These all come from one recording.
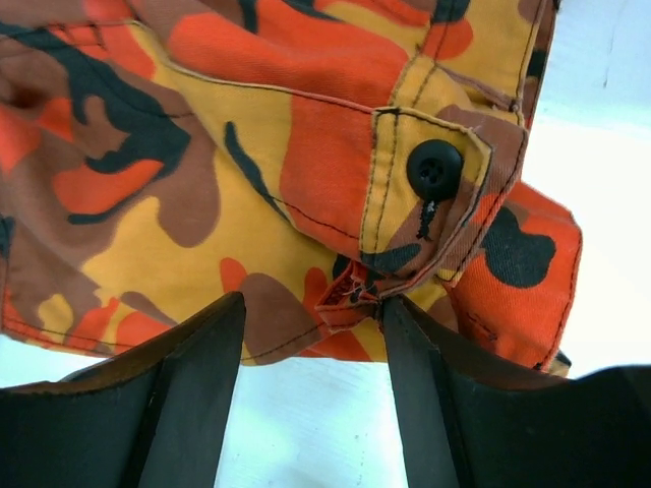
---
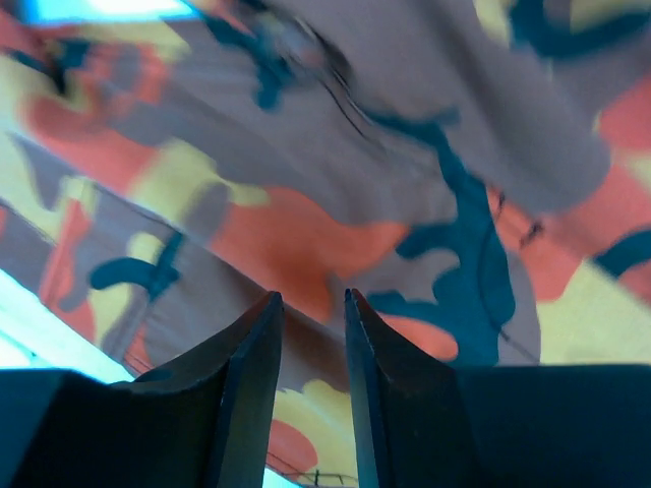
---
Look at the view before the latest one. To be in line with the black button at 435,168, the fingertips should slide 3.8 centimeters to the right.
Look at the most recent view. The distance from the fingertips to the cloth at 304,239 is 3.5 centimeters.
